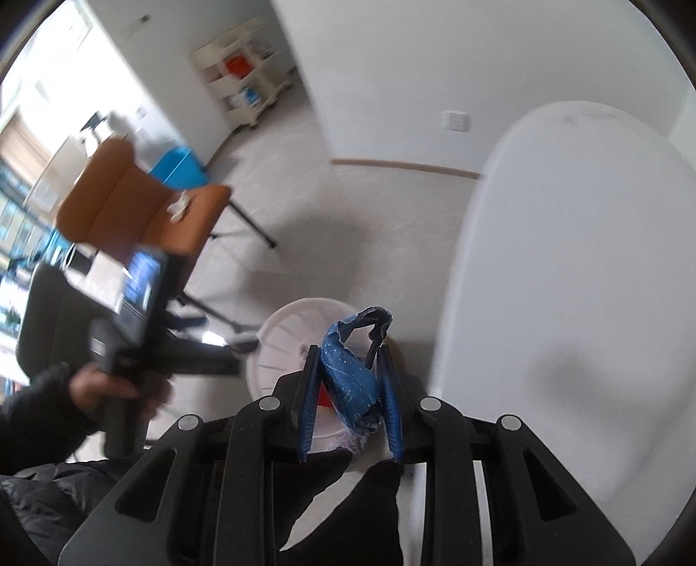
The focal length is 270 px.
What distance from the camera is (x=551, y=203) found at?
0.227 m

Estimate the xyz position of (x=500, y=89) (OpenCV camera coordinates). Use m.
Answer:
(0.556, -0.722, 0.658)

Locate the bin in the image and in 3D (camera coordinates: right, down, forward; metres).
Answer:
[287,344], at (-0.132, 0.124, 0.566)

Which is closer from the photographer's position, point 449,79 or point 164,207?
point 449,79

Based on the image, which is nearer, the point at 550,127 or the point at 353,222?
the point at 550,127

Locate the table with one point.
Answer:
(574, 282)

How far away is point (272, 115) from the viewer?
177.6 cm

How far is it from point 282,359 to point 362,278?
0.578m

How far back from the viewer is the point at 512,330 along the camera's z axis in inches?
7.67

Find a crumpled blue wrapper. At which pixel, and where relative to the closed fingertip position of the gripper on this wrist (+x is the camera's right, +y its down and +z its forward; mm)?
(353, 375), offset (1, -5, -37)

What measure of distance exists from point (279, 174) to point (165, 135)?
1.013 metres

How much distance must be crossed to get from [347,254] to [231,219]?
0.747 metres

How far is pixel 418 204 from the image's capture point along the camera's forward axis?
3.759 feet

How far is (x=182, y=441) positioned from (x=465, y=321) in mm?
210

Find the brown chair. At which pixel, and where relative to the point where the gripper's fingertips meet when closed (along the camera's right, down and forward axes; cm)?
(139, 204), offset (-86.8, -38.2, 69.4)

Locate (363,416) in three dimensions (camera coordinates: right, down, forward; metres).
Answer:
(0.005, 0.043, 0.083)

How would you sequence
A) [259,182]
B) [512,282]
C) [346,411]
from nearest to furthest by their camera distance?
[346,411], [512,282], [259,182]

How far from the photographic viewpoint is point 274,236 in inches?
49.39

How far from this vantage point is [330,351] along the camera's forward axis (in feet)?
0.344

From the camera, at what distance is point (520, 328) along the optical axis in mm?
194

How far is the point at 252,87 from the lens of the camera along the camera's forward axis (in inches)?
61.79
